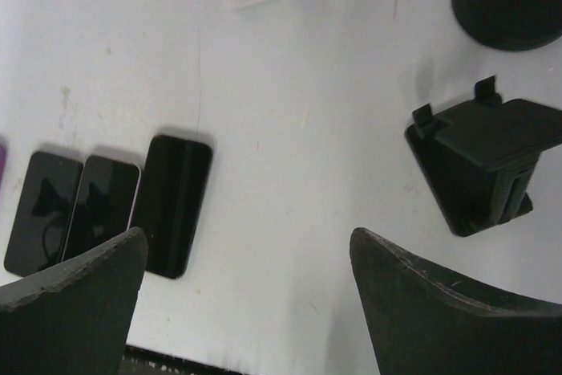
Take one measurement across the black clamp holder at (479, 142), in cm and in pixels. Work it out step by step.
True span ≈ 12.0 cm
Opposite edges: (476, 83), (531, 208)
Span in pixels = √((531 − 476)² + (208 − 83)²) = 137 px
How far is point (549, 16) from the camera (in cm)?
30.8
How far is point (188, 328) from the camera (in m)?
0.36
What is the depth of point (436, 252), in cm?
32.2
